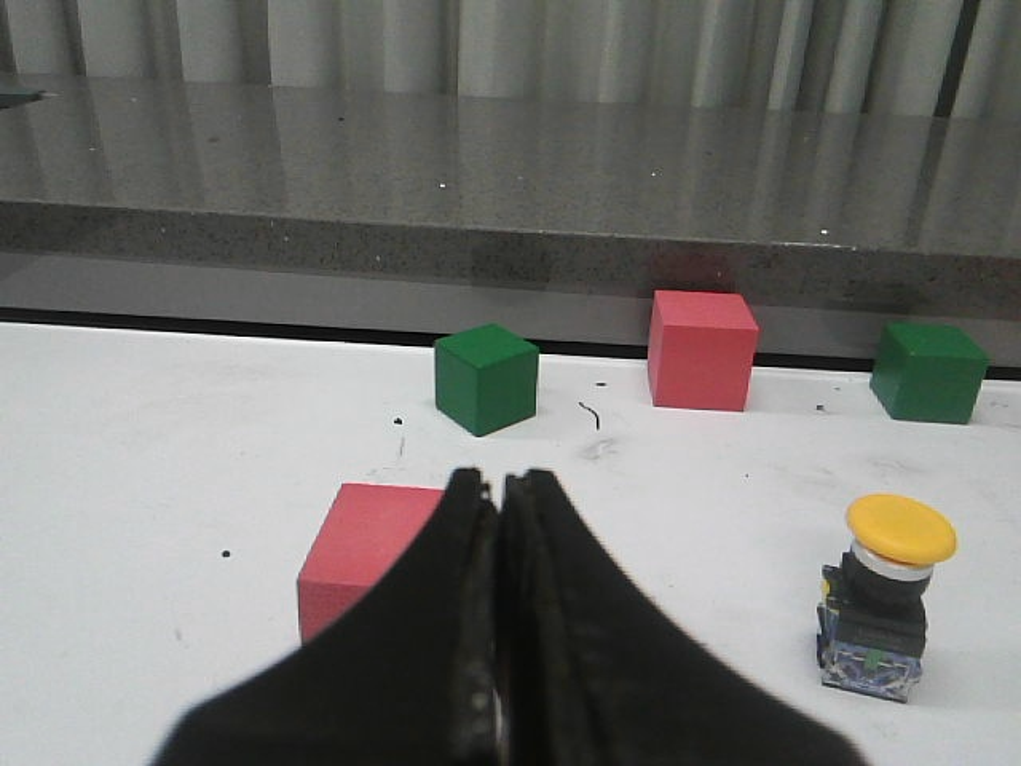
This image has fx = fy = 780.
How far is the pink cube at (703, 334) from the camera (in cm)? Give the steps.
Actual size ≈ 7.9 cm
Endpoints: (699, 407), (706, 292)
Size in the image = √((706 - 699)² + (407 - 292)²) = 115 px
Depth = focal length · actual size / size in the image = 780 · 7.9 / 115 = 53.6 cm
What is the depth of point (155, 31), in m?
1.147
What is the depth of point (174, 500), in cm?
41.4
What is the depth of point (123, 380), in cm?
52.6
